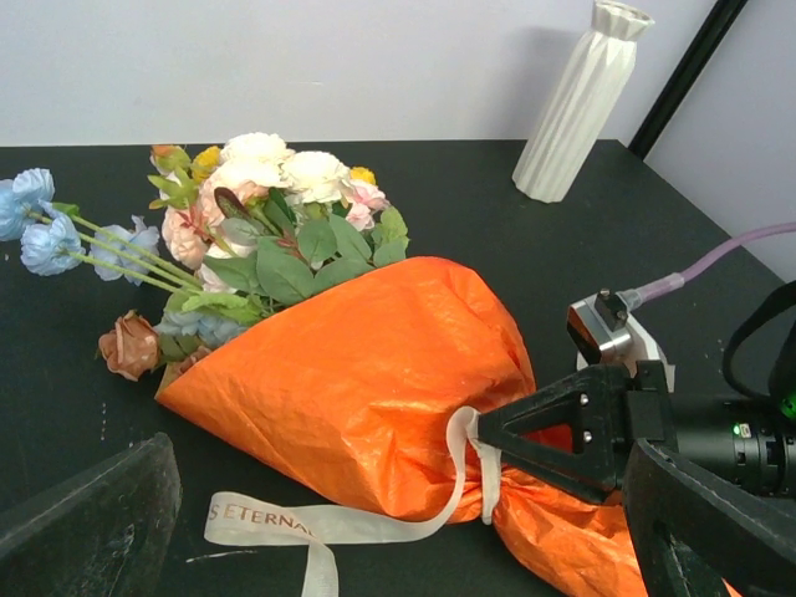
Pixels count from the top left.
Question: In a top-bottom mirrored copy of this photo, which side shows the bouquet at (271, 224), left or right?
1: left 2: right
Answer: 1

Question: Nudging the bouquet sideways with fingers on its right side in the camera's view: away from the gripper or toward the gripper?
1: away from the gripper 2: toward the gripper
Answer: 1

